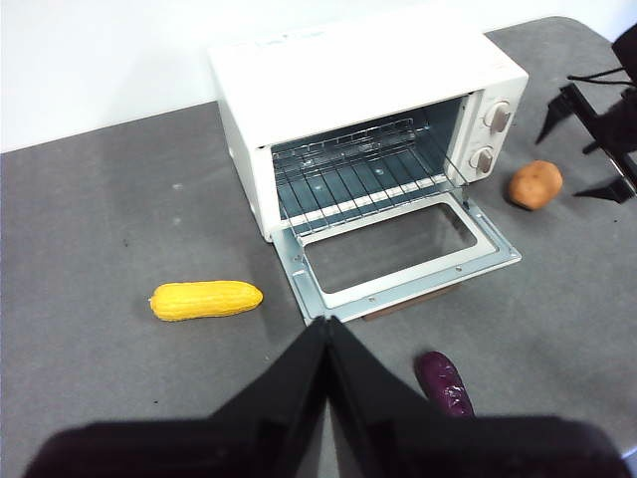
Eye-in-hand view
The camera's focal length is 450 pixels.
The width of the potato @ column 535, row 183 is 0.077 metres.
